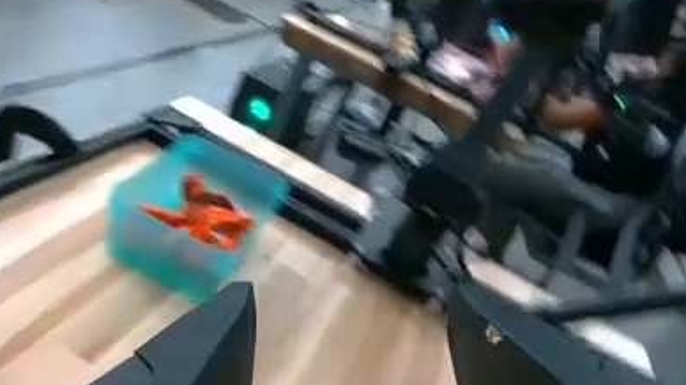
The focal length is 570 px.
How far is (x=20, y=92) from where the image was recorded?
245.2cm

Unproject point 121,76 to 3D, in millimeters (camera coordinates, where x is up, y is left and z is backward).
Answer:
(621, 1196, -3022)

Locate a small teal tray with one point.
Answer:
[186, 218]

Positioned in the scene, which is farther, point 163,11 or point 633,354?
point 163,11

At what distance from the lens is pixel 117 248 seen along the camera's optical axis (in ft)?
1.67

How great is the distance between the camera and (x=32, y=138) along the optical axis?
59.3 centimetres

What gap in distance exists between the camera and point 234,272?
57.8cm

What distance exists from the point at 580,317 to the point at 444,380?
7.45 inches

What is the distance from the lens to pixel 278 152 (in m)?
0.85

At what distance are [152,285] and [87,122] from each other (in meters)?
2.22

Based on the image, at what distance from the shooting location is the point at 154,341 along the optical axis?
0.252 ft

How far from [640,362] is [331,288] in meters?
0.45

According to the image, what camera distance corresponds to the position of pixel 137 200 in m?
0.55

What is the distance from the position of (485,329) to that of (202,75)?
11.991 feet

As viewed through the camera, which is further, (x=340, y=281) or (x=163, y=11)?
(x=163, y=11)

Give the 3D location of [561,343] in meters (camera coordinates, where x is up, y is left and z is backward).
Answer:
(-0.021, -0.030, -0.081)

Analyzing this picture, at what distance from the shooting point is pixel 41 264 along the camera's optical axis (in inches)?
18.56

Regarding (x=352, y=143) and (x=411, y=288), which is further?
(x=352, y=143)
